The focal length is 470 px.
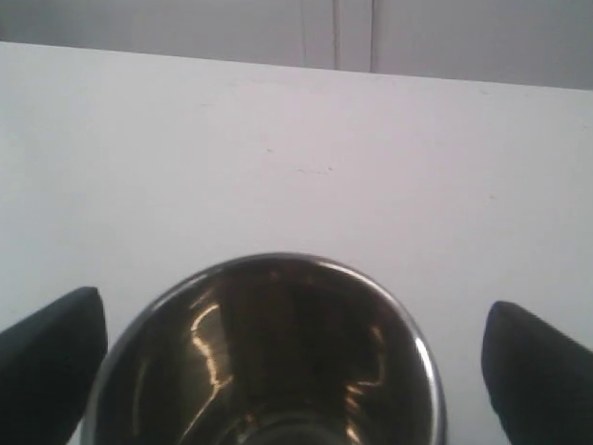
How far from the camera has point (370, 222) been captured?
233mm

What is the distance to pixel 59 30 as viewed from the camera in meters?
1.01

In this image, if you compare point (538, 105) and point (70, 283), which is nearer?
point (70, 283)

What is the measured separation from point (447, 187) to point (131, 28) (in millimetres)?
901

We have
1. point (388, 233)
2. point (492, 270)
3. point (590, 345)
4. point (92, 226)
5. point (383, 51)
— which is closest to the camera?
point (590, 345)

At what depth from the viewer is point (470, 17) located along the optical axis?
2.381 ft

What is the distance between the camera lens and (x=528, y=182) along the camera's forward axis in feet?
0.79

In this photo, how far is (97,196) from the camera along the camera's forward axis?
282 millimetres

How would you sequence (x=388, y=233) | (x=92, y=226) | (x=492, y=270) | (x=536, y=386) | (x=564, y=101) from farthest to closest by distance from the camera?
(x=564, y=101) > (x=92, y=226) > (x=388, y=233) > (x=492, y=270) > (x=536, y=386)

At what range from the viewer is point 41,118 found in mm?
374

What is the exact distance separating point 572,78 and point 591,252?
2.157 feet

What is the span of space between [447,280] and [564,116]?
15.4cm

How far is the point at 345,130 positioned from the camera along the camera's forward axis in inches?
11.92

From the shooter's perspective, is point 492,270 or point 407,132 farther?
point 407,132

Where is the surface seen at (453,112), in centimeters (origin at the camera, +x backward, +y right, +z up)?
(-30.1, 10.1, 7.1)

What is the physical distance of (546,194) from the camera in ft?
0.76

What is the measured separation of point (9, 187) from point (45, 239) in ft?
0.24

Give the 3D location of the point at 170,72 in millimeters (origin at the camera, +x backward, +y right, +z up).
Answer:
(-416, -112, 134)

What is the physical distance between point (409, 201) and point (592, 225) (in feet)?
0.27

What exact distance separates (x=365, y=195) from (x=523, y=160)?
0.09m

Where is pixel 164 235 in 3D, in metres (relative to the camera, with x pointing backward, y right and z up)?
(-0.247, -0.069, -0.007)

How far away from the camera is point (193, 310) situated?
11.6 cm

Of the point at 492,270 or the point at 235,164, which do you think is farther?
the point at 235,164
